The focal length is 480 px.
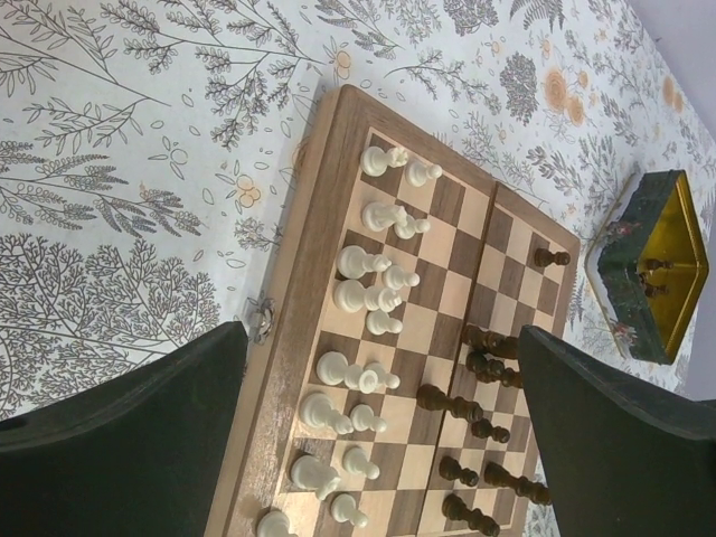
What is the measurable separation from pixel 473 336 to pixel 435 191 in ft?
0.358

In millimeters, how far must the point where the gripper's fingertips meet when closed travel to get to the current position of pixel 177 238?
148

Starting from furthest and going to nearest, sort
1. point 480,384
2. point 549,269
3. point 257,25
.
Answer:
point 549,269
point 480,384
point 257,25

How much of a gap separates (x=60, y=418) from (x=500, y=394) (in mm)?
353

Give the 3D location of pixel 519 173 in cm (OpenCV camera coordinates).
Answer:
(14.7, -8.6, 42.7)

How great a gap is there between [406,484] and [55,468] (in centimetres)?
29.1

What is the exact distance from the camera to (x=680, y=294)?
58.1 centimetres

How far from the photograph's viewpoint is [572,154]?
48.1cm

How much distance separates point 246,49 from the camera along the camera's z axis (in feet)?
0.886

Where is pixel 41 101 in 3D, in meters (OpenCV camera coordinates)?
(-0.136, -0.072, 0.216)

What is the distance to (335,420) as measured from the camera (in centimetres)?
25.1

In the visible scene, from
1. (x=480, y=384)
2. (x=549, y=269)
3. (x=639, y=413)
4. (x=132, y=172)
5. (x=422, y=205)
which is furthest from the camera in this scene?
(x=549, y=269)

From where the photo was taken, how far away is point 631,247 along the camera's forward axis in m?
0.480

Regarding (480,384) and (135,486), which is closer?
(135,486)

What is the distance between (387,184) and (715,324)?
0.751m

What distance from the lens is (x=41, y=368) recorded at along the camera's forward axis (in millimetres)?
220

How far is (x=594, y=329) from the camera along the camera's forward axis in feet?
1.729

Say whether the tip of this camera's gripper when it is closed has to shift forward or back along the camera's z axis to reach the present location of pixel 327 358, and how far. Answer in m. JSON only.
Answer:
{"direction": "forward", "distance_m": 0.125}

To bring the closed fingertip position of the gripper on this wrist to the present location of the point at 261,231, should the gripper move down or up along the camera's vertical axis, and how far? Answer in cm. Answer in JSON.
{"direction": "up", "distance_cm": 4.2}

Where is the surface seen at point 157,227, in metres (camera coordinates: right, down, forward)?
(-0.100, -0.020, 0.246)

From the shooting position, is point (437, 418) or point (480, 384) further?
point (480, 384)

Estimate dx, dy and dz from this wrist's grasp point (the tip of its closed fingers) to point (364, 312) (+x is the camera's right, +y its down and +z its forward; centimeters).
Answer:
(-0.4, 0.7, 14.5)

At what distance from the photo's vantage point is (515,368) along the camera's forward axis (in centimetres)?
38.3

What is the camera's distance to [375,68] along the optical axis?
0.324 metres

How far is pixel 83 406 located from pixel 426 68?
1.091 feet

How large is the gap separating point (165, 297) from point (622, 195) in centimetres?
52.3
